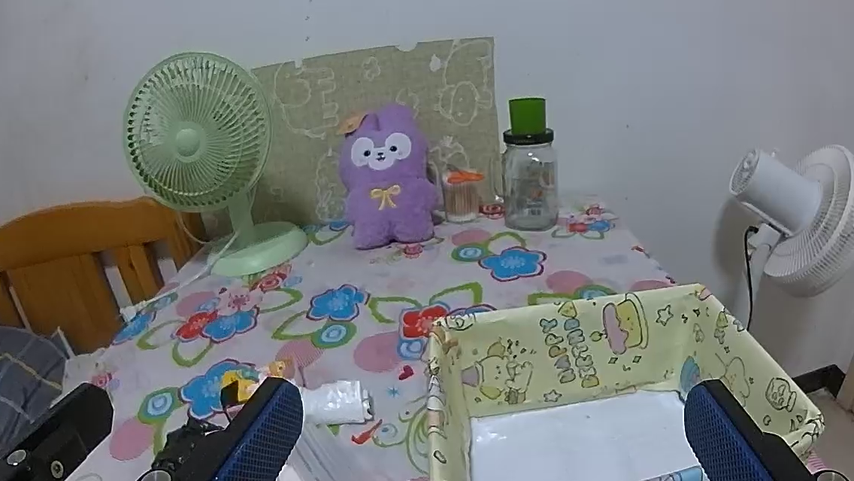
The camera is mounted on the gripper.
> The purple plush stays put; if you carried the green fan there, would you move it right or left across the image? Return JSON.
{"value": "right"}
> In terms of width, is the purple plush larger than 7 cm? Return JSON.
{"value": true}
